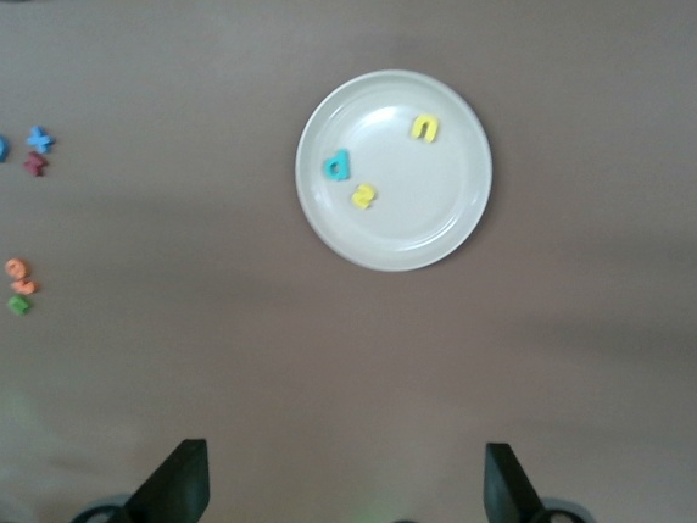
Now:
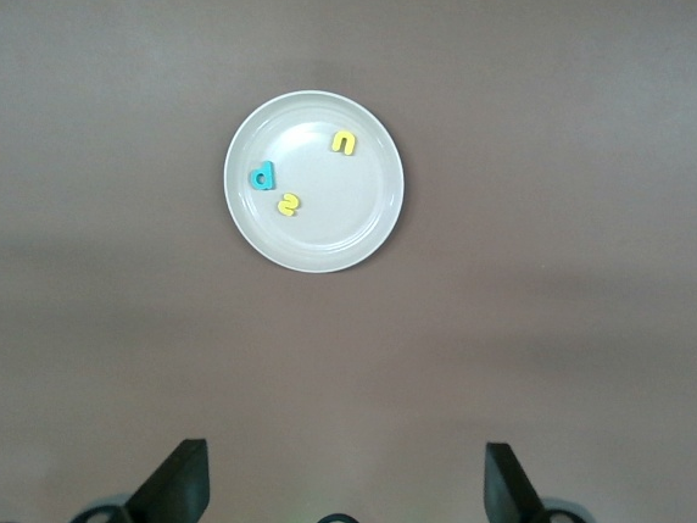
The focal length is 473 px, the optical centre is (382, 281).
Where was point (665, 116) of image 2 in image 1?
out of view
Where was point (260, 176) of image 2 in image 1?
[333, 165]
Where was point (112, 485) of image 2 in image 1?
hidden
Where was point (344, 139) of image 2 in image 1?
[425, 124]
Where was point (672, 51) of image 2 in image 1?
out of view
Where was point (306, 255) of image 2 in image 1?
[381, 250]
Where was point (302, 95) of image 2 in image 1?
[380, 77]
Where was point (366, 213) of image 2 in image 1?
[447, 207]
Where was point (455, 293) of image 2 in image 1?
[545, 297]
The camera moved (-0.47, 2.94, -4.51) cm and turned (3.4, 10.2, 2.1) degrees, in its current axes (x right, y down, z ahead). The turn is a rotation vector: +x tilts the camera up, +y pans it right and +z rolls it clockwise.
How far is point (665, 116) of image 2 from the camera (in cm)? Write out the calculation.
Same point in image 1: out of view, so can't triangulate
Depth by eye ~ 51.9 cm
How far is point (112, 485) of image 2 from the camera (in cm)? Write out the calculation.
Same point in image 1: hidden, so can't triangulate
Depth by eye ~ 65.9 cm
